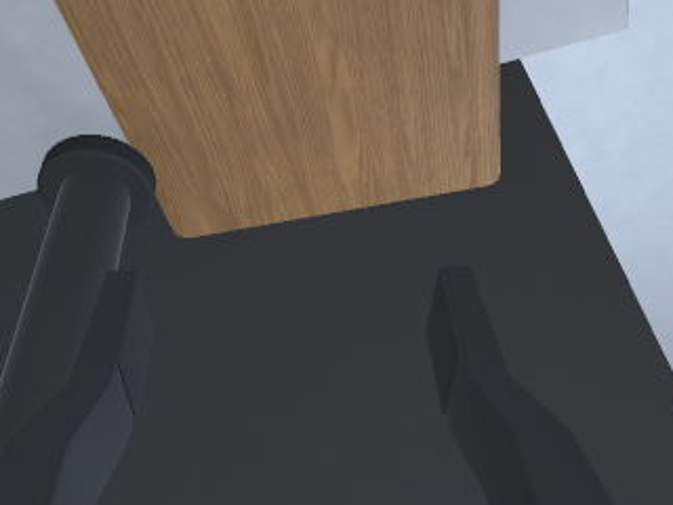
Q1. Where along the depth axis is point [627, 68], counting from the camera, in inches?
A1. 48.0 in

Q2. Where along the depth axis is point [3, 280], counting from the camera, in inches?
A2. 37.3 in

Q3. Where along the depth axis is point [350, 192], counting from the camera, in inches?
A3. 22.2 in

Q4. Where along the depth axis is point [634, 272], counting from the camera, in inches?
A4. 66.4 in

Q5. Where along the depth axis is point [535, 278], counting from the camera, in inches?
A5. 28.3 in

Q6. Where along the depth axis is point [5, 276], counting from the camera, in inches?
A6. 37.4 in

